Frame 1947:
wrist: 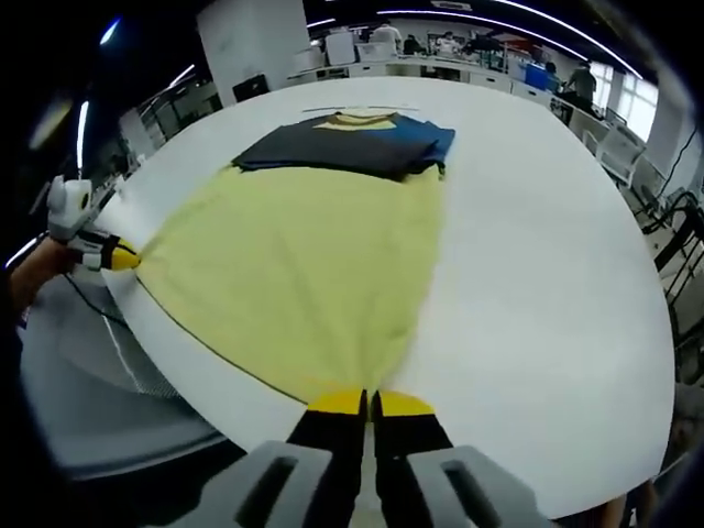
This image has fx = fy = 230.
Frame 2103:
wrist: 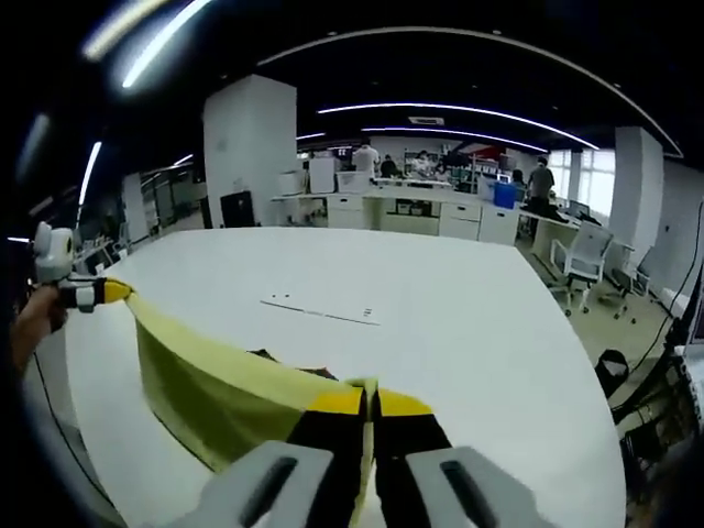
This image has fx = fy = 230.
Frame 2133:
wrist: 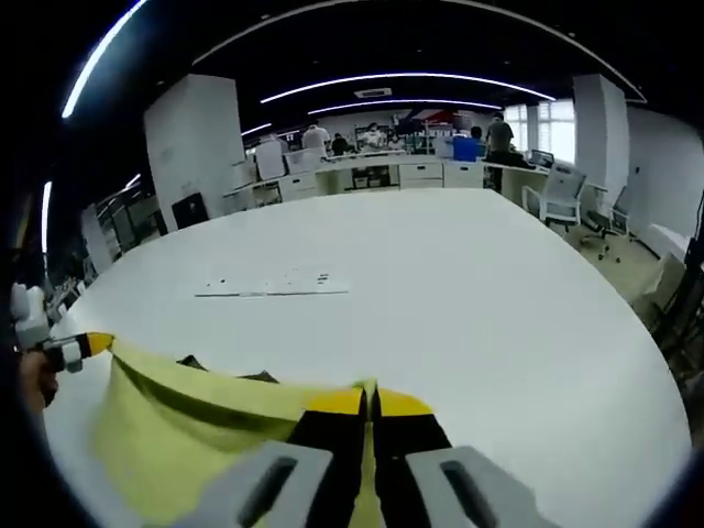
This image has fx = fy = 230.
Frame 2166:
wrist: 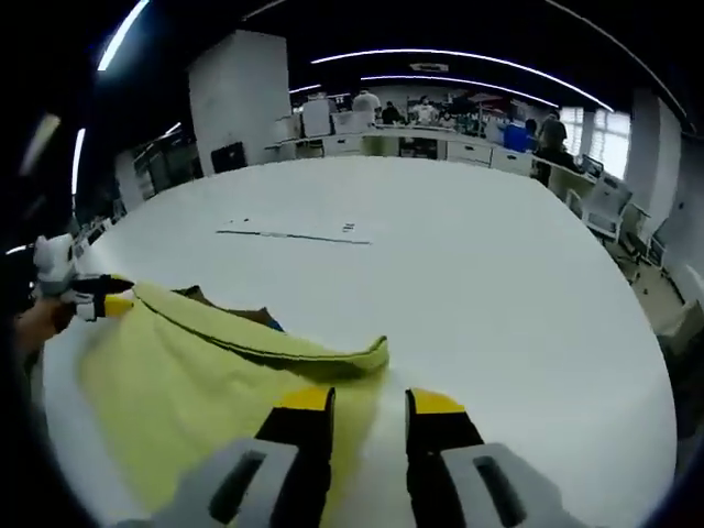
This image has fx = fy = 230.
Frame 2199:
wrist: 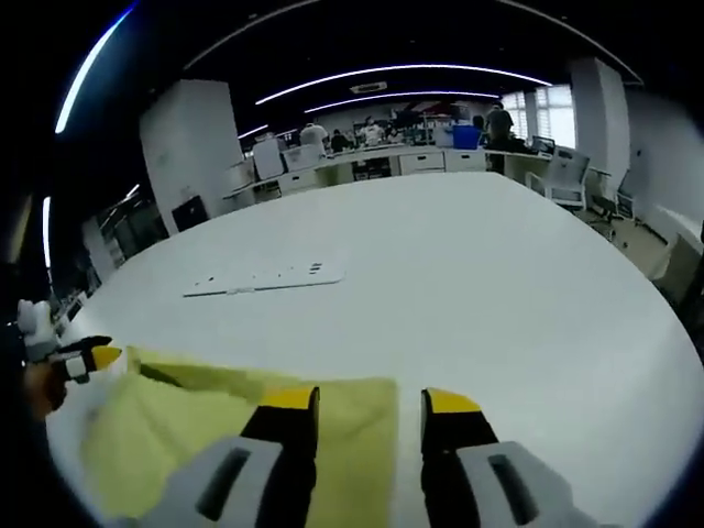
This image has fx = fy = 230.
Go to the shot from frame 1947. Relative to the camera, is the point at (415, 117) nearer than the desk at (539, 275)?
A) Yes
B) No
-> B
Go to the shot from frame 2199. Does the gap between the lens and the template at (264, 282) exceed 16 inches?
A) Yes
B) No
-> B
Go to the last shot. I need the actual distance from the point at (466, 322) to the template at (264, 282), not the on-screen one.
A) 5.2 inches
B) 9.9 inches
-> B
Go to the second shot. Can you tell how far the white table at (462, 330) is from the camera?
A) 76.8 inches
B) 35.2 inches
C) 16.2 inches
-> C
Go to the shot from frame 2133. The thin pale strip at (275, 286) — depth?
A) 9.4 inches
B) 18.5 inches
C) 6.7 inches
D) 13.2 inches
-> D
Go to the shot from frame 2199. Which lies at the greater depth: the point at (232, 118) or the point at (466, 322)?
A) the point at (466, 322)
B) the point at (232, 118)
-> B
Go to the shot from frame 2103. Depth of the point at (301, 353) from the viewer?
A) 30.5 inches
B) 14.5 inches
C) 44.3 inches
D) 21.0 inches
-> B
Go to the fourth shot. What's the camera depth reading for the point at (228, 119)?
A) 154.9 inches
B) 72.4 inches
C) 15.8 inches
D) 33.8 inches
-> B
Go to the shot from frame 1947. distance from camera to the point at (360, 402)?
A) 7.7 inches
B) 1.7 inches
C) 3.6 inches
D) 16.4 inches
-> C
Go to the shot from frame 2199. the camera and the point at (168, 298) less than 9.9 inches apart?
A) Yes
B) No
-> B
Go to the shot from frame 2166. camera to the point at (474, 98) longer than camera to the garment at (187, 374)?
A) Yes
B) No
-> A
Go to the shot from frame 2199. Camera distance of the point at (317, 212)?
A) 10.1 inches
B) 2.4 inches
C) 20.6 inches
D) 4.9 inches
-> C
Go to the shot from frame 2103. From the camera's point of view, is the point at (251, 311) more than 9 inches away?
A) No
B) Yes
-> B
